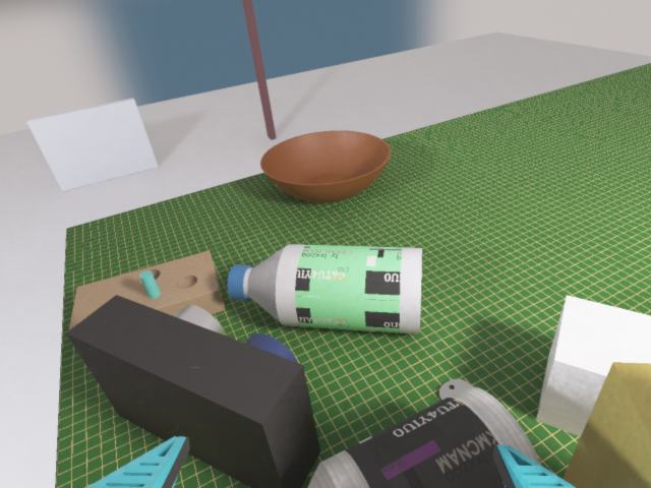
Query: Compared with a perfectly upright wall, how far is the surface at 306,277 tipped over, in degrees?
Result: about 52°
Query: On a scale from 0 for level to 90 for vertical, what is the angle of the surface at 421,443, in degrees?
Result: about 9°
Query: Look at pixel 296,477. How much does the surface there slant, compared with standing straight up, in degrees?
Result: about 0°
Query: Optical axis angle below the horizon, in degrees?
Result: about 35°
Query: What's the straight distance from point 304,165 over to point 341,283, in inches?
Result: about 13 in
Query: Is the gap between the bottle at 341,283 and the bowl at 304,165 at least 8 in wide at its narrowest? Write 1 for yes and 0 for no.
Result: 0
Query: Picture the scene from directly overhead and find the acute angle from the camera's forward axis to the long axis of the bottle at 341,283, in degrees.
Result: about 75°
